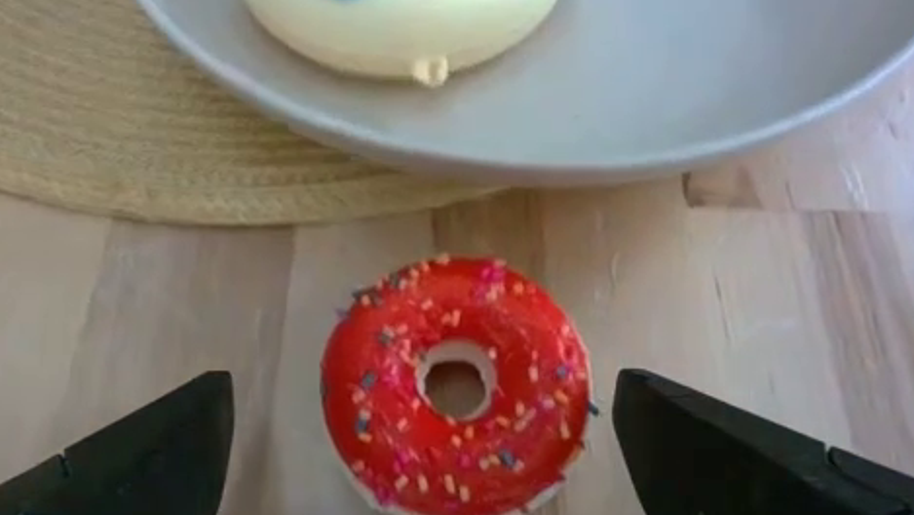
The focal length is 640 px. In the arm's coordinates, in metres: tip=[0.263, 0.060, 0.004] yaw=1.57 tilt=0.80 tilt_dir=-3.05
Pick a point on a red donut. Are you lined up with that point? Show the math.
Red donut: at (455, 387)
Going straight down, the gripper lands at: (441, 408)
Gap right in the image ≈ 0.003 m
Gap up in the image ≈ 0.006 m
Image right, in the arm's axes = (cos(yaw), sin(yaw)) = (cos(1.57), sin(1.57)) = (0.001, 1.000)
Image up, in the arm's axes = (-sin(yaw), cos(yaw)) = (-1.000, 0.001)
Move = gap right × image right + gap up × image up = 0.003 × (0.001, 1.000) + 0.006 × (-1.000, 0.001) = (-0.006, 0.003) m
Goal = tip + move = (0.263, 0.060) + (-0.006, 0.003) = (0.257, 0.063) m
Length of the move = √((-0.006)² + 0.003²) = 0.007 m
Lined up (within 0.02 m)? 0.007 < 0.02, so yes
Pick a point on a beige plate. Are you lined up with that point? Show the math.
Beige plate: at (733, 108)
Going straight down, the gripper lands at: (441, 408)
Gap right in the image ≈ 0.064 m
Gap up in the image ≈ 0.064 m
Image right, in the arm's axes = (cos(yaw), sin(yaw)) = (cos(1.57), sin(1.57)) = (0.001, 1.000)
Image up, in the arm's axes = (-sin(yaw), cos(yaw)) = (-1.000, 0.001)
Move = gap right × image right + gap up × image up = 0.064 × (0.001, 1.000) + 0.064 × (-1.000, 0.001) = (-0.064, 0.064) m
Goal = tip + move = (0.263, 0.060) + (-0.064, 0.064) = (0.199, 0.124) m
Length of the move = √((-0.064)² + 0.064²) = 0.091 m
Lined up (within 0.02 m)? 0.091 ≥ 0.02, so no
